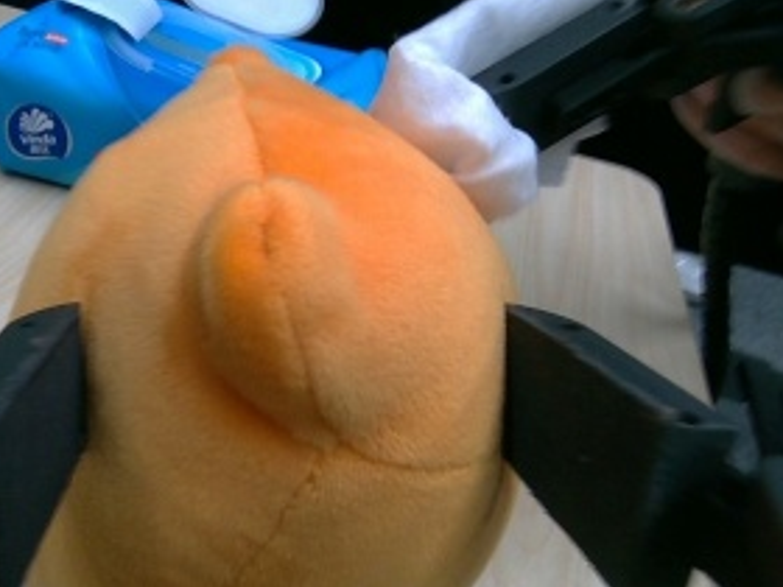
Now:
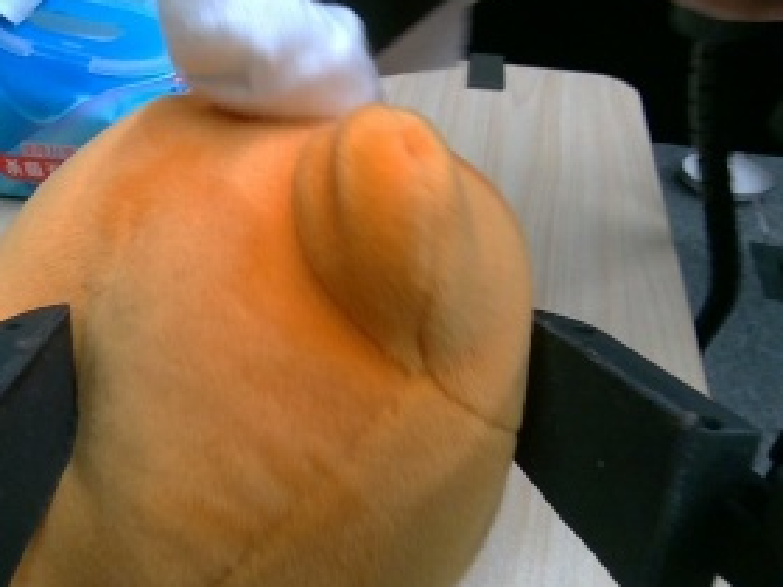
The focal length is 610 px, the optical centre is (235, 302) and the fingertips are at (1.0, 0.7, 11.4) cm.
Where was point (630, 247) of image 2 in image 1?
[654, 326]
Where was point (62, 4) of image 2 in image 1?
[174, 29]
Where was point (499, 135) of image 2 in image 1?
[540, 215]
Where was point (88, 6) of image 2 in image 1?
[195, 35]
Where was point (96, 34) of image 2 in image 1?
[203, 62]
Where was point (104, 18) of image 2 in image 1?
[210, 48]
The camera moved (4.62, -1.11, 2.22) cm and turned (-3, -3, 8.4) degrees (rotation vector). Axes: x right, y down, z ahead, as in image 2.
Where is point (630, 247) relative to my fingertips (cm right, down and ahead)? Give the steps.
Match in image 1: (654, 326)
Lens distortion: small
With the camera's turn undone = (654, 326) rotated by (3, 3, -8.4) degrees = (700, 228)
Parallax in x = 700 − 630 = 70 px
Pixels from centre = 700 − 235 = 465 px
Depth = (focal length × move right − pixels from centre × move ahead) / parallax = (610 × 4.62 − 465 × 2.22) / 70 = (2818.2 − 1032.3) / 70 = 1785.9 / 70 = 25.5 cm
Right of the camera ≈ 16.7 cm
Down from the camera ≈ -2.3 cm
Offset = (right, down, depth) − fingertips = (16.7, -2.3, 25.5) − (1.0, 0.7, 11.4) = (15.7, -3.0, 14.1) cm
Would closing now pinch that exact spot? no
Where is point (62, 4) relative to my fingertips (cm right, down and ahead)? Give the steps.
Match in image 1: (174, 29)
Lens distortion: small
With the camera's turn undone = (174, 29) rotated by (3, 3, -8.4) degrees = (163, 1)
Parallax in x = 163 − 62 = 101 px
Pixels from centre = 163 − 235 = -72 px
Depth = (focal length × move right − pixels from centre × move ahead) / parallax = (610 × 4.62 − (-72) × 2.22) / 101 = (2818.2 − (-159.84)) / 101 = 2978.04 / 101 = 29.5 cm
Right of the camera ≈ -8.4 cm
Down from the camera ≈ -14.6 cm
Offset = (right, down, depth) − fingertips = (-8.4, -14.6, 29.5) − (1.0, 0.7, 11.4) = (-9.4, -15.3, 18.1) cm
Would closing now pinch that exact spot? no
